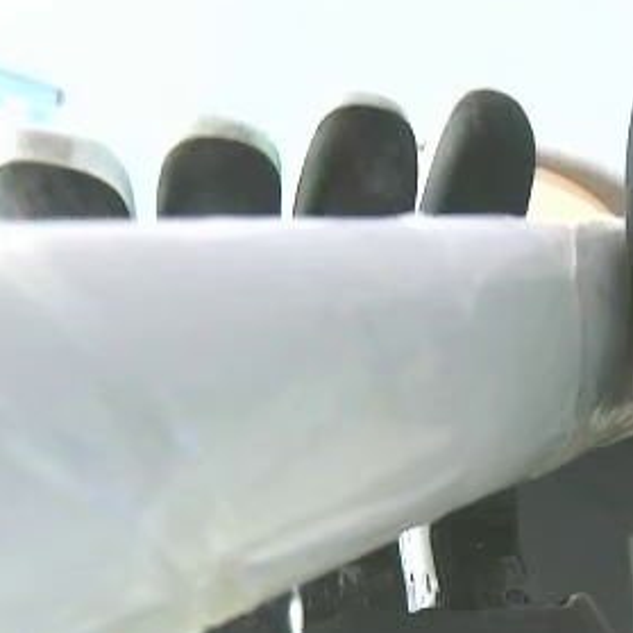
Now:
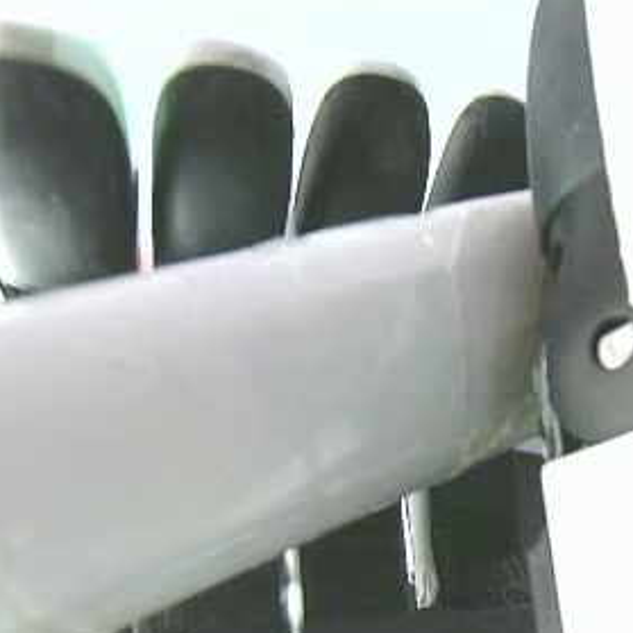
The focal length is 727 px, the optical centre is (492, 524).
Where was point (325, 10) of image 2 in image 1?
out of view
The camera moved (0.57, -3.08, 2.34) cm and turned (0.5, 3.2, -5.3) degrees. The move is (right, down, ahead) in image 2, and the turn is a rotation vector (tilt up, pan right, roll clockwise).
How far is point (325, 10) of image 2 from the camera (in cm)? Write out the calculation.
Same point in image 1: out of view, so can't triangulate
Estimated depth ≈ 18.8 cm
